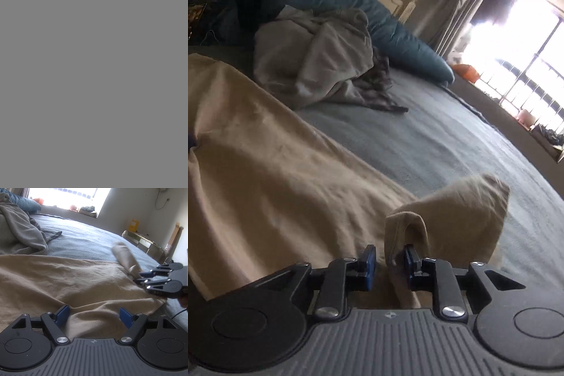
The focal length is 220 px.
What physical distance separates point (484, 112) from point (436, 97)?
47.80 inches

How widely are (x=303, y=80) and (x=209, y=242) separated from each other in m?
0.291

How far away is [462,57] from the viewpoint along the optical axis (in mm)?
1686

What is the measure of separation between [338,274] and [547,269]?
0.383 m

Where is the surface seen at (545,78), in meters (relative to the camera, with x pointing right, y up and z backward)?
(1.732, 1.192, -1.509)

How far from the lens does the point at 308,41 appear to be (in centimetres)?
34.9

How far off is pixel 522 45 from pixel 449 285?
245.6cm

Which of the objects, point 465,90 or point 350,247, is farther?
point 465,90

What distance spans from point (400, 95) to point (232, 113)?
428mm

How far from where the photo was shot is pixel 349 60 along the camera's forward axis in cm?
40.2

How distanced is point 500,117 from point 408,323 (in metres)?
1.978

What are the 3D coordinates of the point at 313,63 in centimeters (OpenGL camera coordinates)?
(-11.7, 22.7, -33.5)

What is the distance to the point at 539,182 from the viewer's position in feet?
2.390

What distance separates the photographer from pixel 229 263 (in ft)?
0.309

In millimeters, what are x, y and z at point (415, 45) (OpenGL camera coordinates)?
(166, 659, -821)

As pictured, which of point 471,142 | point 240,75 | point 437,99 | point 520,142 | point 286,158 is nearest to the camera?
point 286,158

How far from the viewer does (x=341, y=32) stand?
408mm

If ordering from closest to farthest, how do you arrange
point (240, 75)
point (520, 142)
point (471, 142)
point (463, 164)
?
point (240, 75) → point (463, 164) → point (471, 142) → point (520, 142)

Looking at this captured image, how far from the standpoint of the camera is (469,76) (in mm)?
1669

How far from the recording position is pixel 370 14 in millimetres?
623

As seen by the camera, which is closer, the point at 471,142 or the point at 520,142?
the point at 471,142

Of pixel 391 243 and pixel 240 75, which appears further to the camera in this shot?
pixel 240 75

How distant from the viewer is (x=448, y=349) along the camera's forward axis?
0.038m
